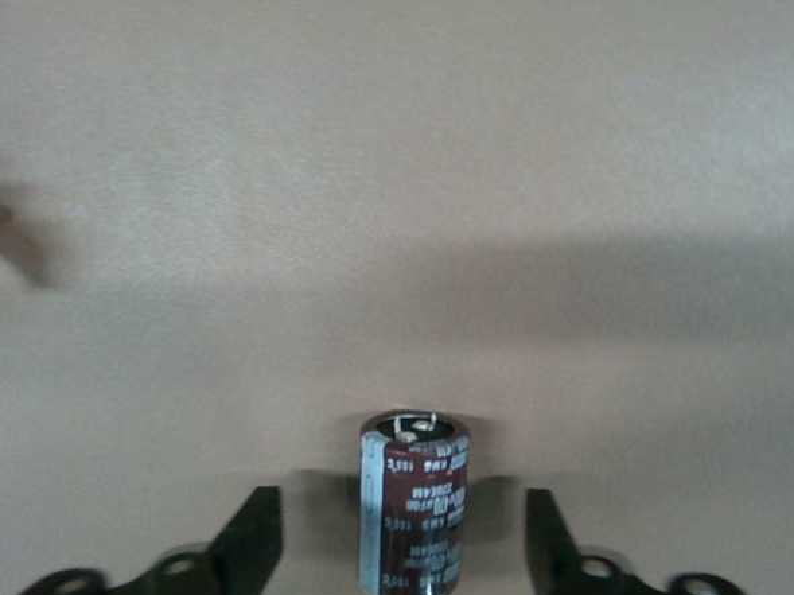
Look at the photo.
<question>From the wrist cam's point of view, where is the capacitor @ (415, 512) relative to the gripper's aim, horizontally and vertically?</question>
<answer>Just 0.5 centimeters to the right and 1.8 centimeters up.</answer>
